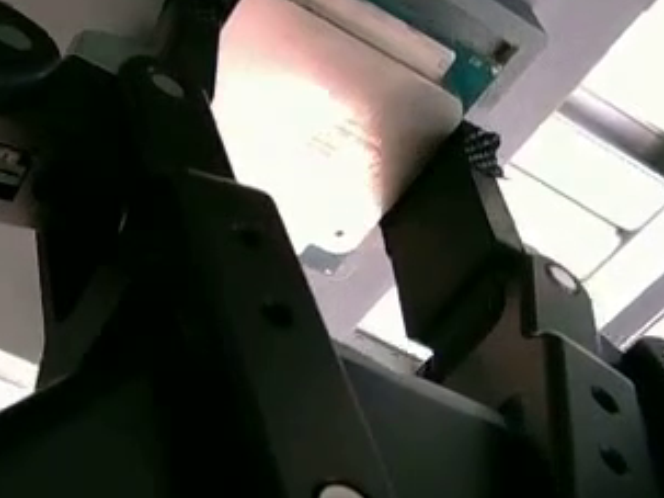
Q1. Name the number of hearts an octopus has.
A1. An octopus has three hearts.

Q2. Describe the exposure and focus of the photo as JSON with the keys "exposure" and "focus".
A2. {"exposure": "uneven, with blown-out highlights and very dark foreground", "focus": "soft"}

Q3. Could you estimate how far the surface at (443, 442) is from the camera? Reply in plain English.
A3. Along the camera's viewing axis, the surface at (443, 442) is 8.6 cm out.

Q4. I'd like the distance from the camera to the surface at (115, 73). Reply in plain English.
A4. The distance from the camera to the surface at (115, 73) is 10.9 cm.

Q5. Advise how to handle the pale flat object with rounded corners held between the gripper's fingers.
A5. Grip gently by the edges

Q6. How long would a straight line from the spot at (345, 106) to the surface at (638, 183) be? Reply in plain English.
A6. The spot at (345, 106) and the surface at (638, 183) sit about 8.4 cm from each other.

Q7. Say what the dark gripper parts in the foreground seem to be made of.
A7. Black plastic or painted metal

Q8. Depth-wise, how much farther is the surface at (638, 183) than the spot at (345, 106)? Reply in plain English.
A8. Relative to the spot at (345, 106), the surface at (638, 183) is further back by 5.3 cm.

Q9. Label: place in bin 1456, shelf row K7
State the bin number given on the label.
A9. The bin number on the label is 1456.

